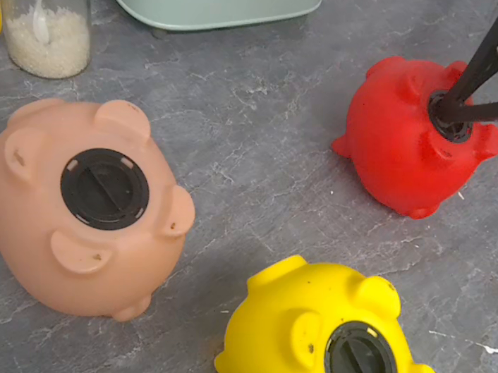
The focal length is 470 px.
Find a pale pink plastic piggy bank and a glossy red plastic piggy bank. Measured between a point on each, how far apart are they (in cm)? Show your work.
Pale pink plastic piggy bank: at (87, 205), depth ≈ 24.1 cm
Glossy red plastic piggy bank: at (416, 161), depth ≈ 36.5 cm
Difference across the image ≈ 20.9 cm
Depth difference = 36.5 - 24.1 = 12.4 cm
Total distance = √(difference across the image² + depth difference²) = √(20.9² + 12.4²) = 24.3 cm
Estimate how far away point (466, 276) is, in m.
0.423
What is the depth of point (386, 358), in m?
0.253
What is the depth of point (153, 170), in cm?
26.4
